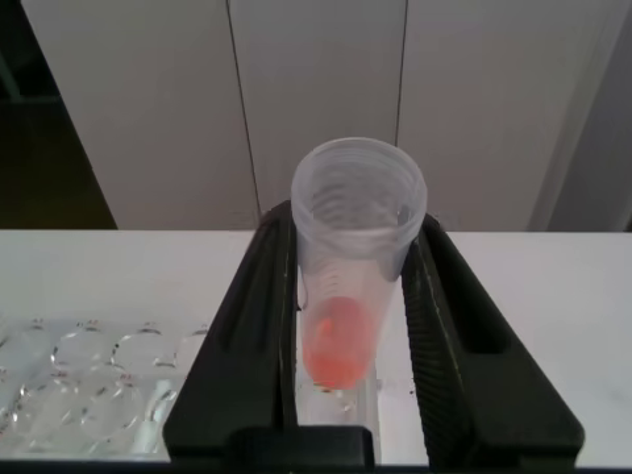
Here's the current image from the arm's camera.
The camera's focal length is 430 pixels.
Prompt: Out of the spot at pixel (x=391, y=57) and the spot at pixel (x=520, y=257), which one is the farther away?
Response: the spot at pixel (x=391, y=57)

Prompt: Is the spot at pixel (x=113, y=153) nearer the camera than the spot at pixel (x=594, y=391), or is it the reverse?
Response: the spot at pixel (x=594, y=391)

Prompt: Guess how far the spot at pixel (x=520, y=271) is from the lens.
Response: 368 mm

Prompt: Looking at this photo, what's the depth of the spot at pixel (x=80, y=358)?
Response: 238 mm

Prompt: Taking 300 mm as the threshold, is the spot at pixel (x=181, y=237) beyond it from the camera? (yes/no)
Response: yes

